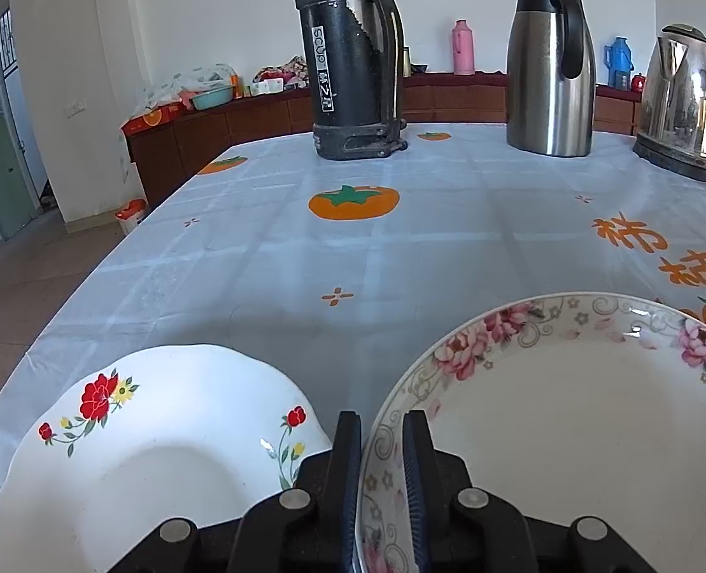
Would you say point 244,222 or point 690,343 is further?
point 244,222

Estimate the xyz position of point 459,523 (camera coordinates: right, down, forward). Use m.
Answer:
(0.021, 0.046, 0.065)

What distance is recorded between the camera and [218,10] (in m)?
2.08

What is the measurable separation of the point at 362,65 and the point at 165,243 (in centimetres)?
31.4

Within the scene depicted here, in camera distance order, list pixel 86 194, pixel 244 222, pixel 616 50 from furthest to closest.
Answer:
pixel 86 194 > pixel 616 50 > pixel 244 222

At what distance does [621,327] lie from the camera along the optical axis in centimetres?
14.6

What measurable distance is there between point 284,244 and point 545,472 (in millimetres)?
260

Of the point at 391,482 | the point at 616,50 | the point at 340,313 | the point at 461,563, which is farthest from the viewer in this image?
the point at 616,50

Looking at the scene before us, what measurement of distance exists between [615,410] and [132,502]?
8.60 inches

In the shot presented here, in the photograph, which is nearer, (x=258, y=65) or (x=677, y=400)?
(x=677, y=400)

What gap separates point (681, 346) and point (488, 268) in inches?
5.65

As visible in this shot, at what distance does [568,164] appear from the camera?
43.6cm

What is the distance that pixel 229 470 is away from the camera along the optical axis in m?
0.15

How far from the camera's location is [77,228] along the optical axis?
3.13m

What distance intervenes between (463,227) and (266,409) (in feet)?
0.73

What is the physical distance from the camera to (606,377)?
5.54 inches

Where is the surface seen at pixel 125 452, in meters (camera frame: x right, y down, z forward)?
(-0.116, 0.080, 0.160)

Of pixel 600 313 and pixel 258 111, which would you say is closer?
pixel 600 313

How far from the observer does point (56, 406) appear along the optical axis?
0.16 meters

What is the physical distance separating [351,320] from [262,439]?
0.322 feet

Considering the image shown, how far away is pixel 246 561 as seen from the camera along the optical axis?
0.05 m

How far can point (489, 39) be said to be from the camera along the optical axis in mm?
1977

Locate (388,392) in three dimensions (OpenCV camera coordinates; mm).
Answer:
(16, 50, 181)
